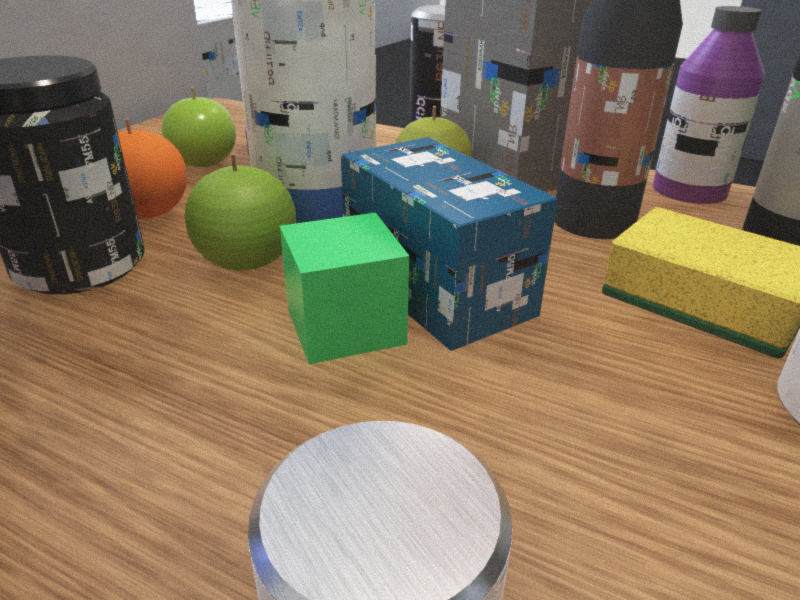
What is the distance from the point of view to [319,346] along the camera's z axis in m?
0.318

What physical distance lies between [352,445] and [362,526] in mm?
35

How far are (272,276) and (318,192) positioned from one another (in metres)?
0.064

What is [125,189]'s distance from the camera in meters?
0.377

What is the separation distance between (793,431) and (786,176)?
6.73 inches

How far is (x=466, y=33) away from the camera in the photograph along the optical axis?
0.486m

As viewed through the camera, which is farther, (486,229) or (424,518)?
(486,229)

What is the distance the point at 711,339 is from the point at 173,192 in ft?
1.182

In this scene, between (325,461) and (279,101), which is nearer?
(325,461)

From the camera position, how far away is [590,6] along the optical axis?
15.49 inches

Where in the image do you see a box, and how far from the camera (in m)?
[456,235], 0.297 m

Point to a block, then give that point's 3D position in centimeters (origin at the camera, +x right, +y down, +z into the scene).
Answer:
(345, 286), at (-2.6, -0.7, 30.5)

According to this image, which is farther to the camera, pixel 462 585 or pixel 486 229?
pixel 486 229

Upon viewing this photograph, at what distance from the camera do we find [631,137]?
40.6cm

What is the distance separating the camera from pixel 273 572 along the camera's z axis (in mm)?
184

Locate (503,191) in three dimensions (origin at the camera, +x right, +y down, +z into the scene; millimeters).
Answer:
(54, -56, 327)

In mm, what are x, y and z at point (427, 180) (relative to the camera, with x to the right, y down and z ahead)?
(15, -64, 339)

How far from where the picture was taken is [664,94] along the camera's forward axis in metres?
0.402

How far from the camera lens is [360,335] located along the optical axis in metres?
0.323
